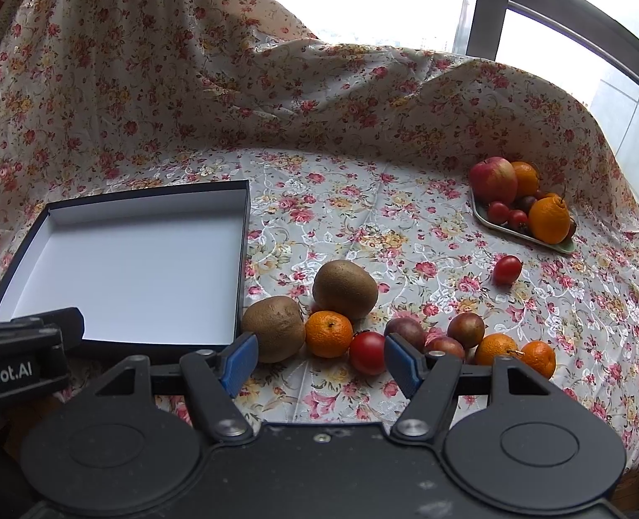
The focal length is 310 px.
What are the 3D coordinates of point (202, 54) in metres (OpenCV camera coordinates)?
(-0.199, -0.346, 0.415)

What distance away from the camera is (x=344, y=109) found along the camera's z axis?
46.0 centimetres

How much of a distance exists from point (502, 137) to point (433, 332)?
37.1cm

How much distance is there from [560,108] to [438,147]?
0.844ft

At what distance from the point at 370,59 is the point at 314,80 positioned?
0.10 meters

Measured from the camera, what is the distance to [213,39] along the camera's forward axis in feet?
1.38

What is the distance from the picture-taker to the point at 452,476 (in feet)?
0.14

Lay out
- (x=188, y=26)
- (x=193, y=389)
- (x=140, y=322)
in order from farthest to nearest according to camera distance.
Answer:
(x=188, y=26) → (x=140, y=322) → (x=193, y=389)

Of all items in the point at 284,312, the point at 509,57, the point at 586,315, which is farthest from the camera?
the point at 509,57

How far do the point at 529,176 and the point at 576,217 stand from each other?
159mm

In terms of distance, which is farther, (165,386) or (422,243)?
(422,243)

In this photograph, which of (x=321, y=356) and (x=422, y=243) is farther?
(x=422, y=243)

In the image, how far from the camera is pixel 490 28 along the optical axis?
1.408 feet

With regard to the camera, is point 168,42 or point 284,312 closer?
point 284,312

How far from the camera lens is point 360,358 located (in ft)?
0.77

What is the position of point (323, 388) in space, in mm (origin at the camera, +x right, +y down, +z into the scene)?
(3, 104, 236)

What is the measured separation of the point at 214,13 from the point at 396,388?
23.96 inches

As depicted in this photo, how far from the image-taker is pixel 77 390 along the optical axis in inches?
8.29

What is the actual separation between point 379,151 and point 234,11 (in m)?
0.37

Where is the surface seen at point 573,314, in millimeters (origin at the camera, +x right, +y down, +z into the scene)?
(312, 67, 283)

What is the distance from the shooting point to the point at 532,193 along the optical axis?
40.8 cm

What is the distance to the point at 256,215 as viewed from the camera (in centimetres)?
37.6

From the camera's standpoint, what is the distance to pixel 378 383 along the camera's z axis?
240 mm
